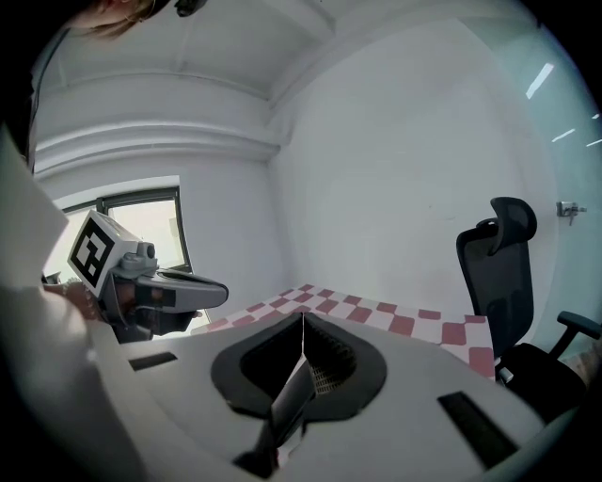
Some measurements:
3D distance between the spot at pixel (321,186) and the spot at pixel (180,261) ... 163.1cm
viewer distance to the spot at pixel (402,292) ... 85.4cm
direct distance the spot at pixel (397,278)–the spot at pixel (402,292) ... 11.2cm
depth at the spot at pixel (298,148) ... 125.6cm
